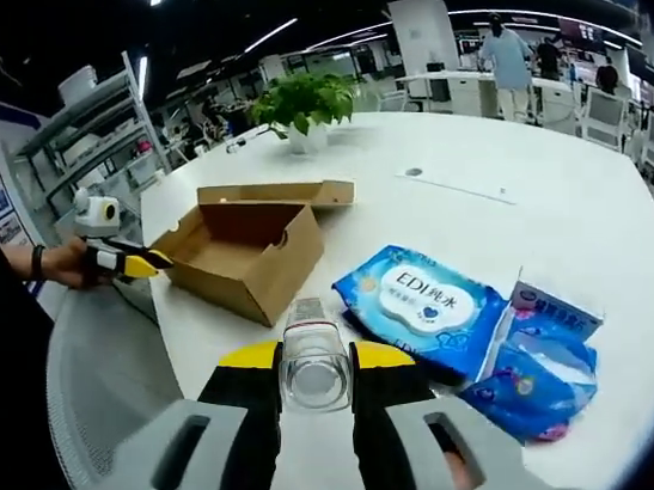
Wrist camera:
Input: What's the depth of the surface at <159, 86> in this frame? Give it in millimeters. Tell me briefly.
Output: Around 3806 mm.
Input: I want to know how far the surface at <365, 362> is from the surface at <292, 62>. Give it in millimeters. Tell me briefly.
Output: Just about 6519 mm.
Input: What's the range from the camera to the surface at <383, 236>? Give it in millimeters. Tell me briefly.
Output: I'd estimate 399 mm.
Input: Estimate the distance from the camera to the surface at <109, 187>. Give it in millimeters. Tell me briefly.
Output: 1694 mm, roughly.
